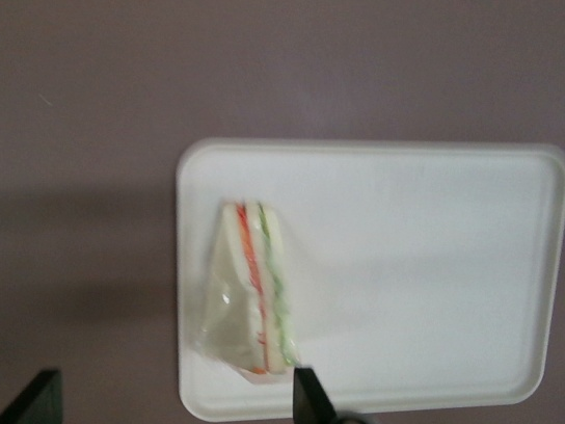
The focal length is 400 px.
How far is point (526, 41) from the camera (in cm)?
37.6
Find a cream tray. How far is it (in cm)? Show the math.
Position in the image: (421, 228)
Endpoints: (370, 143), (370, 413)
Span in pixels = 413 - 143 = 270 px
Actual span: about 27.3 cm
Distance = focal length * actual span / span in pixels = 400 * 27.3 / 270 = 40.4 cm
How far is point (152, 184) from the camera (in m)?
0.358
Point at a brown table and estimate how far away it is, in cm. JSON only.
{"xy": [35, 167], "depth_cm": 34.5}
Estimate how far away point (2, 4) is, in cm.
32.5
